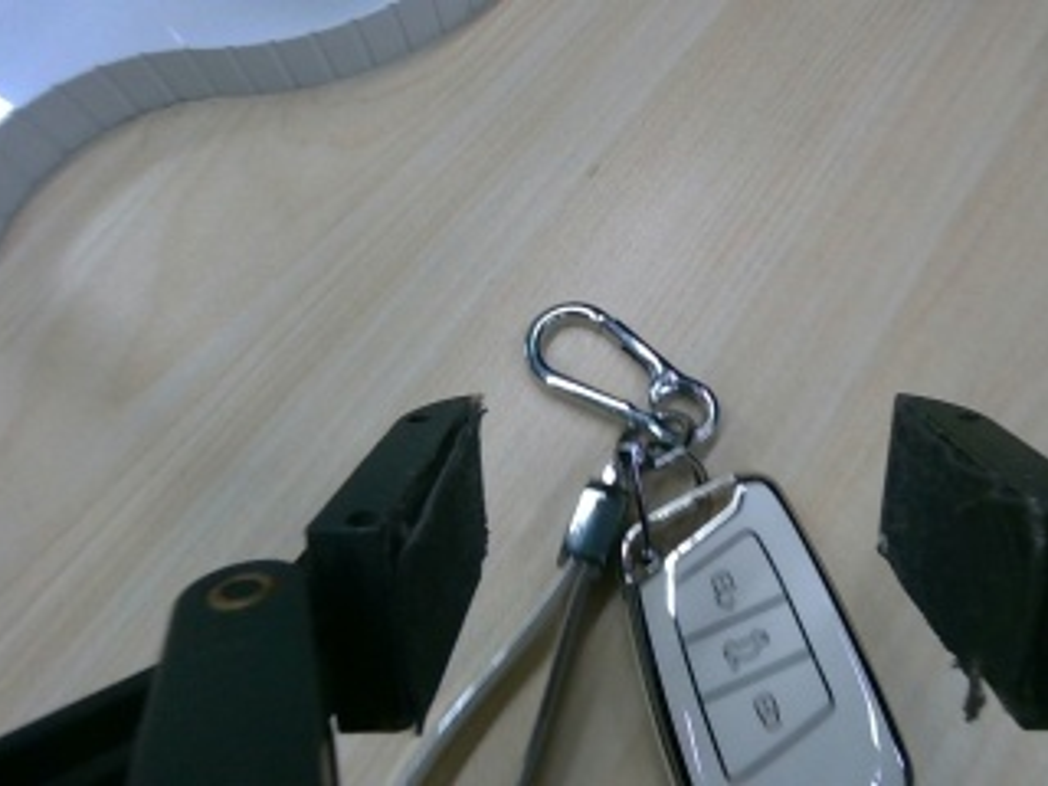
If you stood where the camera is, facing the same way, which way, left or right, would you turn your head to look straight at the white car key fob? right
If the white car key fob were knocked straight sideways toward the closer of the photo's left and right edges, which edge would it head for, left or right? right
